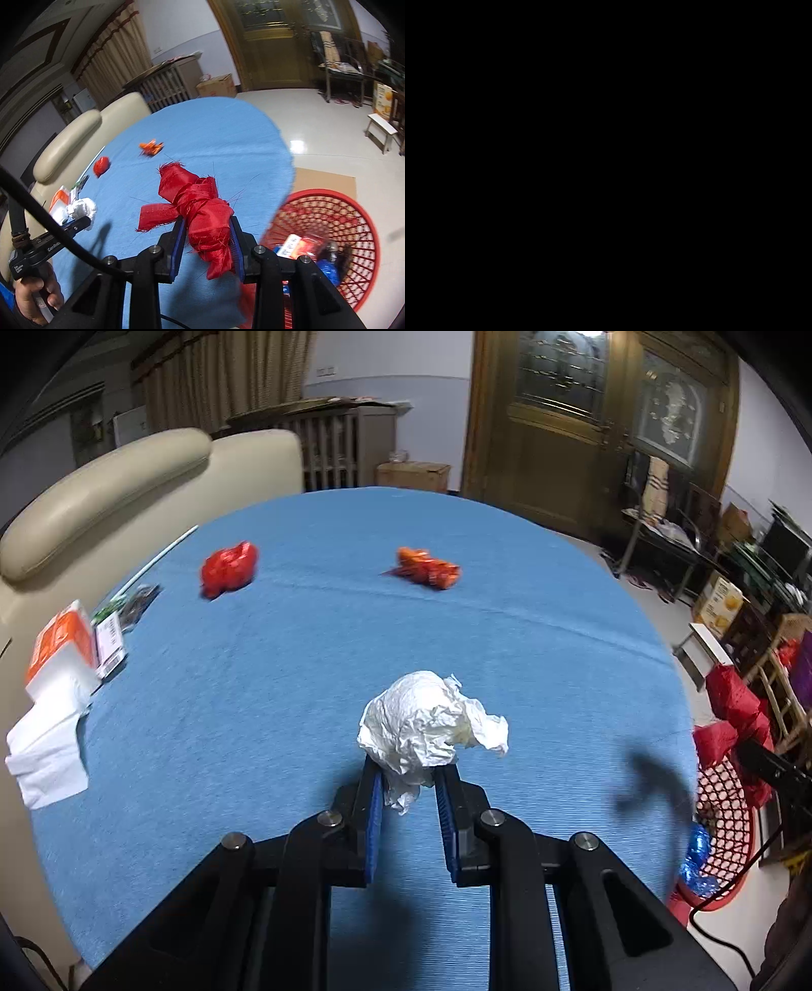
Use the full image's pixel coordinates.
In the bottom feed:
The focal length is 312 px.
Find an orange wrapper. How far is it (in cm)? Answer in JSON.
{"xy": [427, 570], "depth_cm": 31.8}
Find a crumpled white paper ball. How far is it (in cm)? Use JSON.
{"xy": [429, 732], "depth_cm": 9.4}
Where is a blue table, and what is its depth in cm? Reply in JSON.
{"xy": [355, 646], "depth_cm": 26.4}
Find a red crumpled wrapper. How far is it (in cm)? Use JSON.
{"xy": [229, 570], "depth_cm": 29.7}
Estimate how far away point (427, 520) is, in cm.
47.3
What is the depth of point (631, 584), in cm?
168.5
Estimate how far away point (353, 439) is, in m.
1.524
